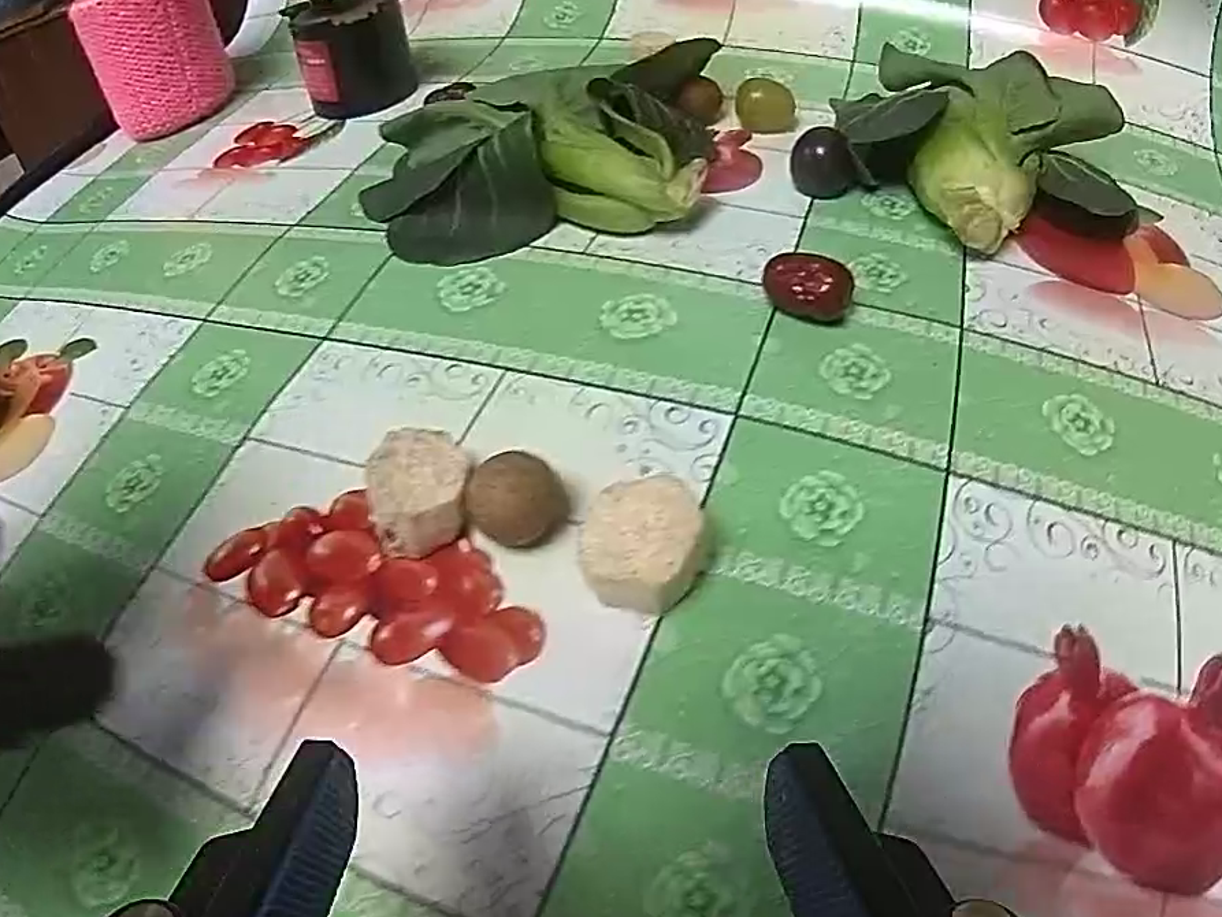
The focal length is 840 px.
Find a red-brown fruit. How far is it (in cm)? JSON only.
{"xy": [809, 283], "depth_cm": 23.0}
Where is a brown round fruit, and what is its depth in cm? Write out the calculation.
Location: (517, 498)
Edge pixels: (464, 500), (571, 500)
Span in the image = 571 − 464 = 107 px
True span ≈ 2.5 cm
Depth = focal length × true span / span in the image = 840 × 2.5 / 107 = 19.6 cm
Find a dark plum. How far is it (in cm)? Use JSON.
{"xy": [823, 160], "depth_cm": 27.3}
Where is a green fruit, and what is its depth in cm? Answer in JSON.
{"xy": [764, 106], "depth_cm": 31.0}
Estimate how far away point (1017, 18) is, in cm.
32.3
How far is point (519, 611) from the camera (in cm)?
19.4
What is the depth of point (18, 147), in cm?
135.2
